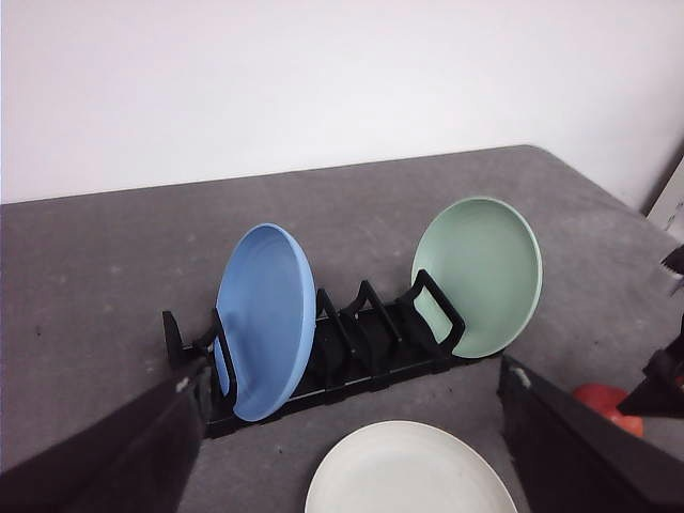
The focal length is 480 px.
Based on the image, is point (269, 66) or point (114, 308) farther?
point (269, 66)

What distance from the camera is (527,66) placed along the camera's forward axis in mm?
1007

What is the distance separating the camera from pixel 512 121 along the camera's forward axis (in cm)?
109.3

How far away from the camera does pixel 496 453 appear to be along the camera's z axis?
1.765 feet

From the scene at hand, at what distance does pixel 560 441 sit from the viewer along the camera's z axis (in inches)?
3.62

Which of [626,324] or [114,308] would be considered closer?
[114,308]

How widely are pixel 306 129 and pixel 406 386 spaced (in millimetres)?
511

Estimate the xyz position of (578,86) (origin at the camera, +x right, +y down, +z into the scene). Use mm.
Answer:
(504, -383, 1103)

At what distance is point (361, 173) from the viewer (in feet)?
3.137

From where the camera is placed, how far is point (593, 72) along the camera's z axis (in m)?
1.091

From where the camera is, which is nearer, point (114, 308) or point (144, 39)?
point (114, 308)

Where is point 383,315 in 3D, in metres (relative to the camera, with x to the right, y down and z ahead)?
(0.033, 0.072, 0.579)

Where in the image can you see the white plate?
(412, 470)

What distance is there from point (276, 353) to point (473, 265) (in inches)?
11.28

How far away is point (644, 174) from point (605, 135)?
0.322m

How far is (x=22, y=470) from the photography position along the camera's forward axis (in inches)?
2.97

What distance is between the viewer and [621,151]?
4.378 feet

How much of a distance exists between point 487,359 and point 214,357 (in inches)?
13.61
